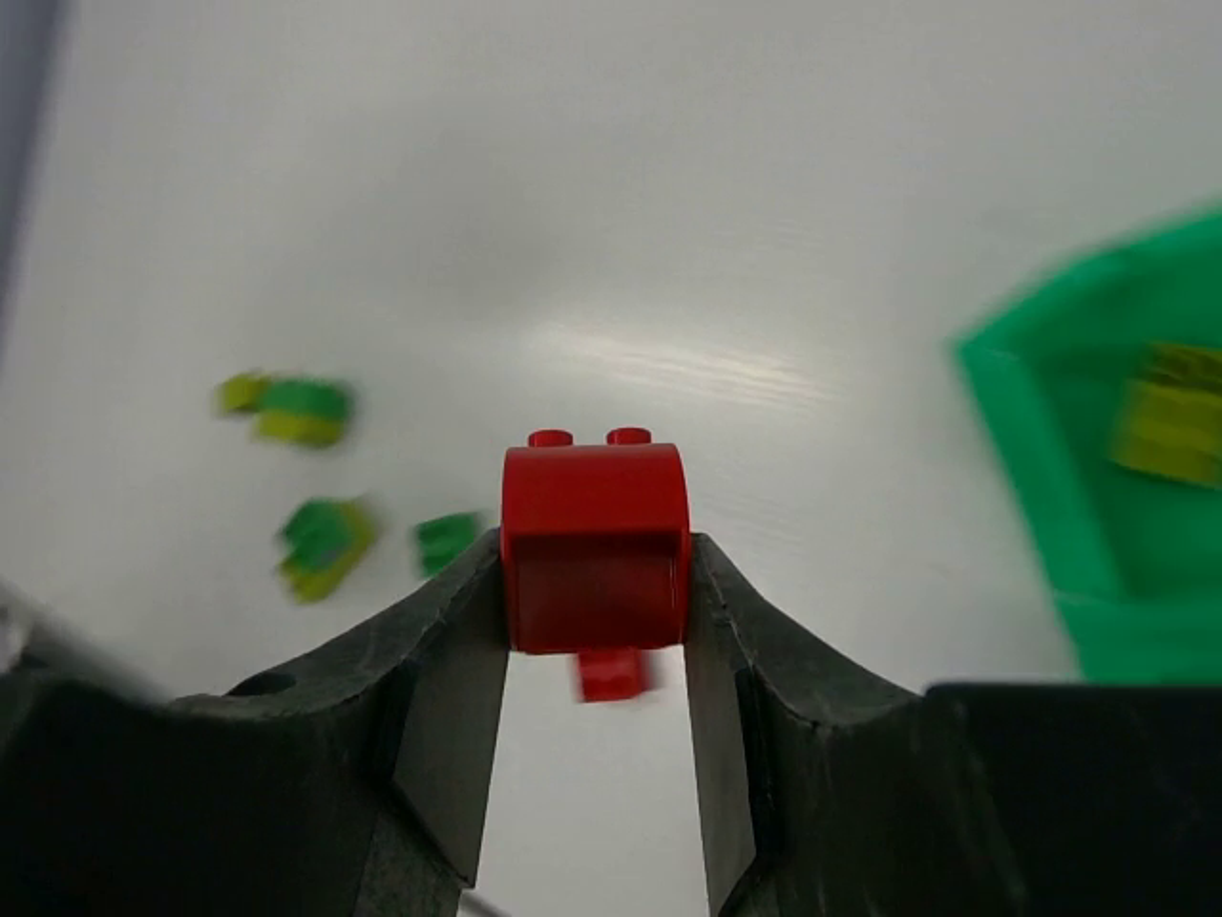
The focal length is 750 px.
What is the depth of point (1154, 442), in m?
0.267
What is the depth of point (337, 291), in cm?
49.4
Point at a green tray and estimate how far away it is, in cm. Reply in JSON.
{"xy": [1131, 543], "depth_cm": 28.2}
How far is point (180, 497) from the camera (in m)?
0.558
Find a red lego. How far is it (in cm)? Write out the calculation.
Pixel: (596, 533)
Edges: (593, 446), (598, 649)
Size in pixels = √((598 - 593)² + (649 - 446)²) = 203 px
Actual size ≈ 3.6 cm
Distance from the camera = focal length × actual size / size in pixels = 750 × 3.6 / 203 = 13.3 cm
